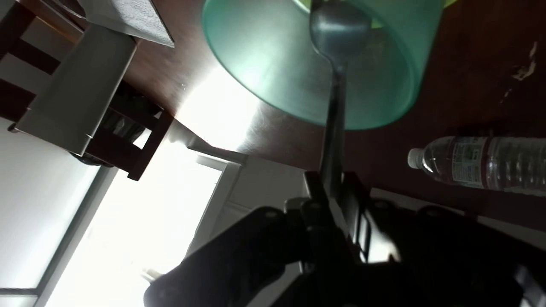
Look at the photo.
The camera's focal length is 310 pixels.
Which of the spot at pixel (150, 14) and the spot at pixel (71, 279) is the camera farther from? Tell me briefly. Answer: It would be the spot at pixel (71, 279).
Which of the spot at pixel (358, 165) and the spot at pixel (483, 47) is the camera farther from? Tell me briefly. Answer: It would be the spot at pixel (358, 165).
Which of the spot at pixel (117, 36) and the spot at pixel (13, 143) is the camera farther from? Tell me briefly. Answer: It would be the spot at pixel (13, 143).
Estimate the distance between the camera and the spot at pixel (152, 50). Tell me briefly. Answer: That's 53 cm.
